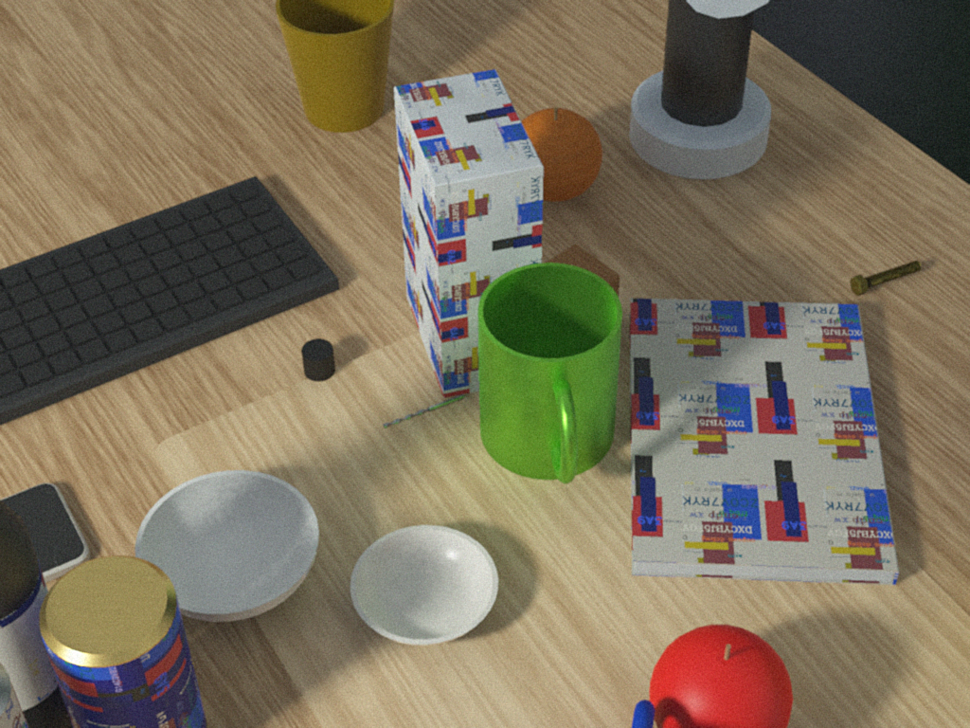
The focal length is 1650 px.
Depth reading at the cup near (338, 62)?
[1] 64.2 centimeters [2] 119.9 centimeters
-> 2
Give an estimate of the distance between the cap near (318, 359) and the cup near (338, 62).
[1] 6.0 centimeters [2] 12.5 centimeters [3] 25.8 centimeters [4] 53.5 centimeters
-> 3
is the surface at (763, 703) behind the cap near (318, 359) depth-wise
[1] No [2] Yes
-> 1
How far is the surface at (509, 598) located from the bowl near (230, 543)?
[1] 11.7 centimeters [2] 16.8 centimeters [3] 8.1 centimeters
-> 2
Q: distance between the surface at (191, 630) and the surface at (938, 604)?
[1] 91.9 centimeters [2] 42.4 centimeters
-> 2
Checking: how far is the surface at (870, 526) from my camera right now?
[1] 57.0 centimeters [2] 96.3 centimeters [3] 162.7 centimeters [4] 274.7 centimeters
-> 2
